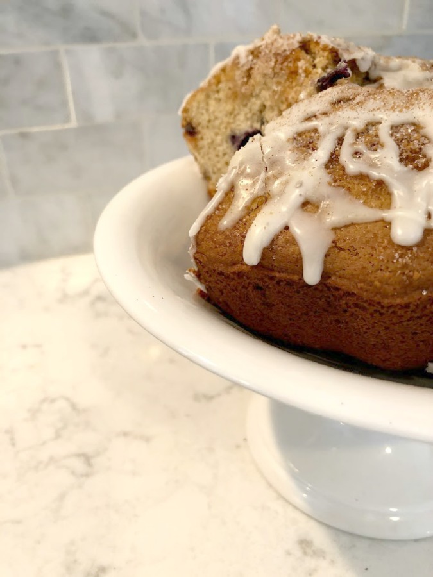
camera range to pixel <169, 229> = 59 cm
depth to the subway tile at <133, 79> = 80 cm
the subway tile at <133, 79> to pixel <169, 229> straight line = 27 cm
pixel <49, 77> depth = 77 cm
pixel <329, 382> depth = 45 cm
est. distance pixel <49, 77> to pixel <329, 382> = 48 cm
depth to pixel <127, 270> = 52 cm
